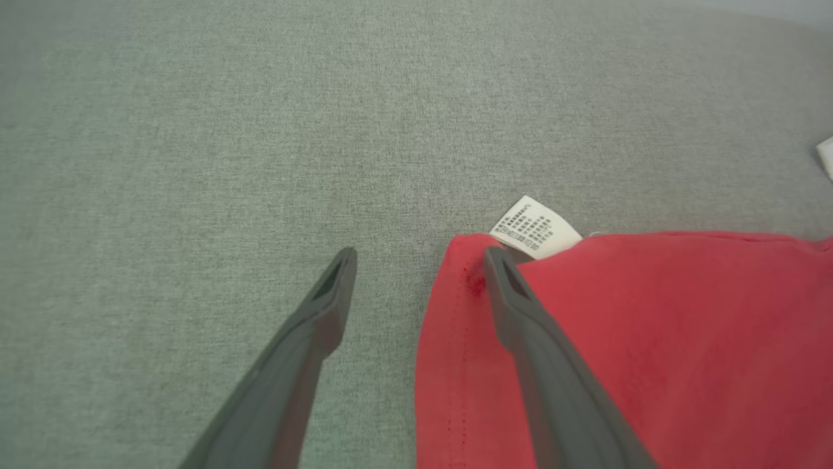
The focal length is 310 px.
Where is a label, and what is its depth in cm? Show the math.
Pixel: (535, 228)
Endpoints: (506, 213), (563, 249)
Span in the image = √((563 - 506)² + (249 - 213)²) = 67 px
True span ≈ 3.0 cm
Distance from the camera = focal length × true span / span in the image = 310 × 3.0 / 67 = 13.9 cm
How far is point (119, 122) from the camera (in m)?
0.132
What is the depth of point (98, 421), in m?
0.102
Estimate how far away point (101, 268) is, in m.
0.115
